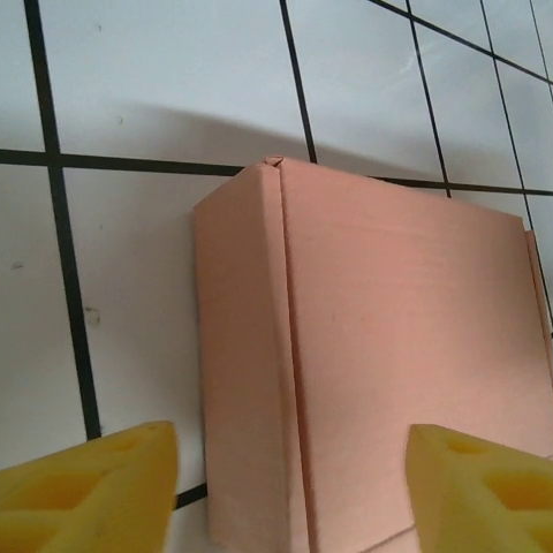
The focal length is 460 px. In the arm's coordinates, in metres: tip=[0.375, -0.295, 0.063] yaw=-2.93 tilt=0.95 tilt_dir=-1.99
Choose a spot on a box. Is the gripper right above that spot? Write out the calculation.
Box: pixel (372, 308)
Spot straight below the gripper: (175, 431)
Error right in the image ≈ 0.038 m
Error up in the image ≈ 0.035 m
Image right, in the arm's axes = (cos(yaw), sin(yaw)) = (cos(-2.93), sin(-2.93)) = (-0.978, -0.210)
Image up, in the arm's axes = (-sin(yaw), cos(yaw)) = (0.210, -0.978)
Move = error right × image right + error up × image up = 0.038 × (-0.978, -0.210) + 0.035 × (0.210, -0.978) = (-0.030, -0.042) m
Goal = tip + move = (0.375, -0.295) + (-0.030, -0.042) = (0.345, -0.337) m
Distance to move = √((-0.030)² + (-0.042)²) = 0.052 m
Lined up (within 0.02 m)? 0.052 ≥ 0.02, so no
